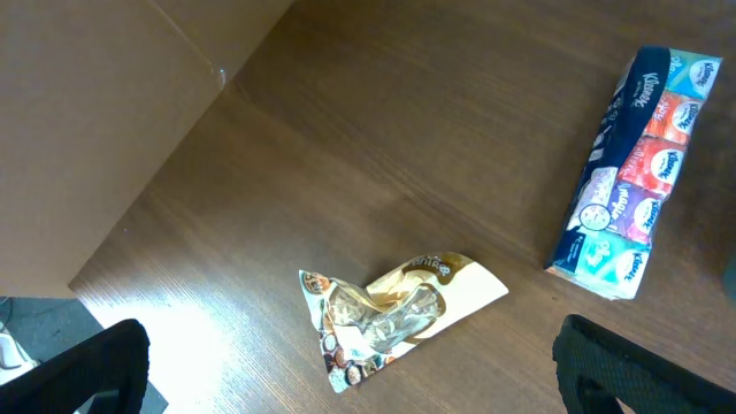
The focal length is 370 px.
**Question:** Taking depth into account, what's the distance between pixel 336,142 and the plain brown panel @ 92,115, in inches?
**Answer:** About 11.8 in apart.

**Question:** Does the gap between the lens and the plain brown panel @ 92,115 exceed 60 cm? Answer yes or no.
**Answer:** No

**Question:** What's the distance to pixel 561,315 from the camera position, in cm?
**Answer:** 39.5 cm or so.

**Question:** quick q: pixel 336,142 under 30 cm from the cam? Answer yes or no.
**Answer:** No

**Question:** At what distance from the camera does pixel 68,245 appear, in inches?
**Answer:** Around 20.3 in.

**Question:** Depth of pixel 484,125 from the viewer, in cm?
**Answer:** Roughly 47.6 cm.

